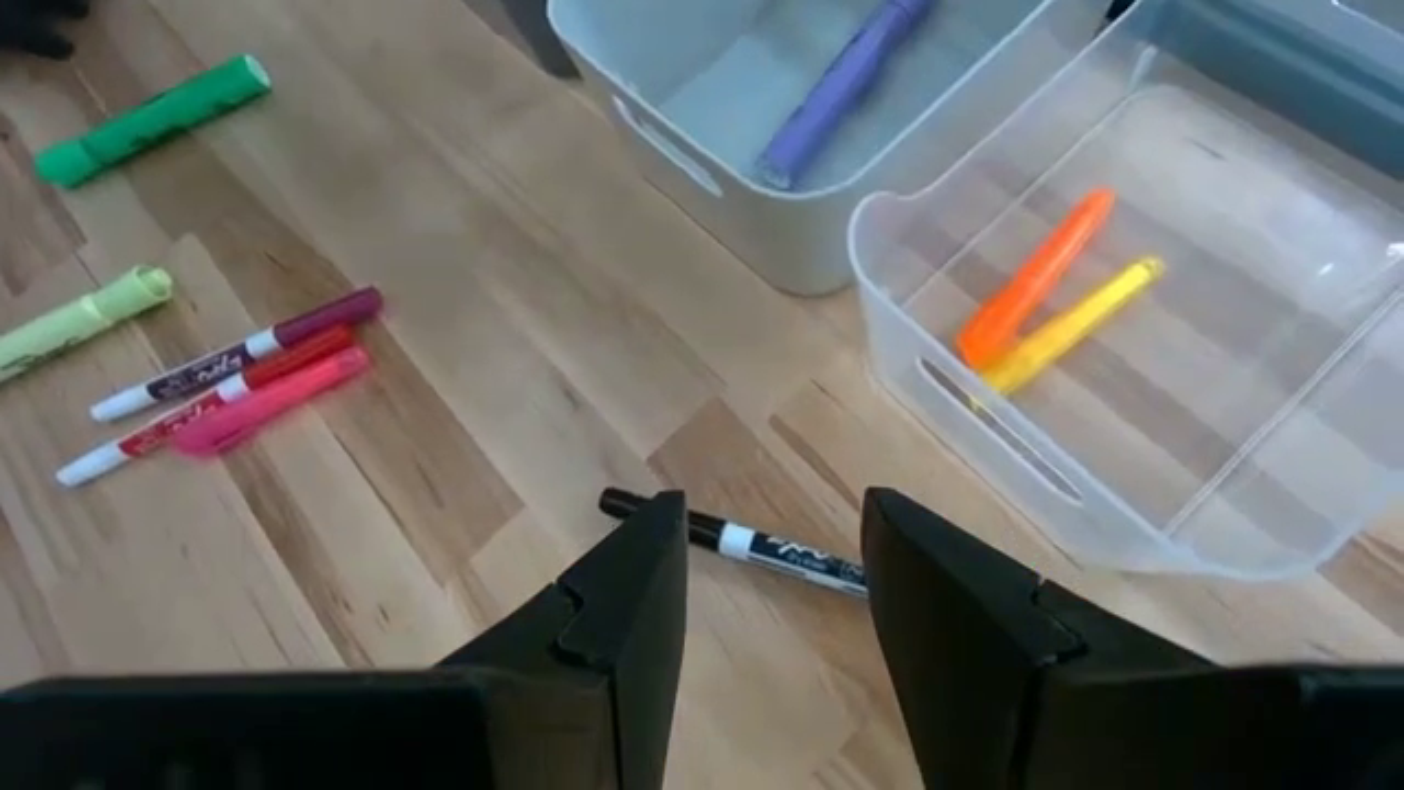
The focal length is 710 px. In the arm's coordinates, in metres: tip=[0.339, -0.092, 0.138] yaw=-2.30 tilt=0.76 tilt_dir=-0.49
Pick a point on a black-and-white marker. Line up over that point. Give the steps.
Black-and-white marker: pixel (755, 545)
Going straight down, the gripper lands at: (839, 605)
Error right in the picture ≈ -0.027 m
Error up in the picture ≈ 0.020 m
Picture right, in the arm's axes = (cos(yaw), sin(yaw)) = (cos(-2.30), sin(-2.30)) = (-0.666, -0.746)
Picture up, in the arm's axes = (-sin(yaw), cos(yaw)) = (0.746, -0.666)
Move = error right * picture right + error up * picture up = -0.027 * (-0.666, -0.746) + 0.020 * (0.746, -0.666) = (0.033, 0.007) m
Goal = tip + move = (0.339, -0.092) + (0.033, 0.007) = (0.372, -0.085) m
Length of the move = sqrt(0.033^2 + 0.007^2) = 0.034 m
Lined up before moving (within 0.02 m)? 0.034 >= 0.02, so no
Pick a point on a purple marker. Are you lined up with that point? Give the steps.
Purple marker: pixel (845, 88)
Going straight down, the gripper lands at: (839, 605)
Error right in the picture ≈ 0.016 m
Error up in the picture ≈ 0.209 m
Picture right, in the arm's axes = (cos(yaw), sin(yaw)) = (cos(-2.30), sin(-2.30)) = (-0.666, -0.746)
Picture up, in the arm's axes = (-sin(yaw), cos(yaw)) = (0.746, -0.666)
Move = error right * picture right + error up * picture up = 0.016 * (-0.666, -0.746) + 0.209 * (0.746, -0.666) = (0.145, -0.151) m
Goal = tip + move = (0.339, -0.092) + (0.145, -0.151) = (0.484, -0.243) m
Length of the move = sqrt(0.145^2 + (-0.151)^2) = 0.209 m
Lined up (within 0.02 m)? 0.209 >= 0.02, so no
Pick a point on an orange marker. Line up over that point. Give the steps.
Orange marker: pixel (1036, 277)
Going straight down, the gripper lands at: (839, 605)
Error right in the picture ≈ 0.079 m
Error up in the picture ≈ 0.113 m
Picture right, in the arm's axes = (cos(yaw), sin(yaw)) = (cos(-2.30), sin(-2.30)) = (-0.666, -0.746)
Picture up, in the arm's axes = (-sin(yaw), cos(yaw)) = (0.746, -0.666)
Move = error right * picture right + error up * picture up = 0.079 * (-0.666, -0.746) + 0.113 * (0.746, -0.666) = (0.032, -0.134) m
Goal = tip + move = (0.339, -0.092) + (0.032, -0.134) = (0.371, -0.226) m
Length of the move = sqrt(0.032^2 + (-0.134)^2) = 0.138 m
Lined up before moving (within 0.02 m)? 0.138 >= 0.02, so no
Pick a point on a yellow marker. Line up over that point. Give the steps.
Yellow marker: pixel (1073, 323)
Going straight down, the gripper lands at: (839, 605)
Error right in the picture ≈ 0.088 m
Error up in the picture ≈ 0.093 m
Picture right, in the arm's axes = (cos(yaw), sin(yaw)) = (cos(-2.30), sin(-2.30)) = (-0.666, -0.746)
Picture up, in the arm's axes = (-sin(yaw), cos(yaw)) = (0.746, -0.666)
Move = error right * picture right + error up * picture up = 0.088 * (-0.666, -0.746) + 0.093 * (0.746, -0.666) = (0.011, -0.128) m
Goal = tip + move = (0.339, -0.092) + (0.011, -0.128) = (0.350, -0.220) m
Length of the move = sqrt(0.011^2 + (-0.128)^2) = 0.128 m
Lined up before moving (within 0.02 m)? 0.128 >= 0.02, so no
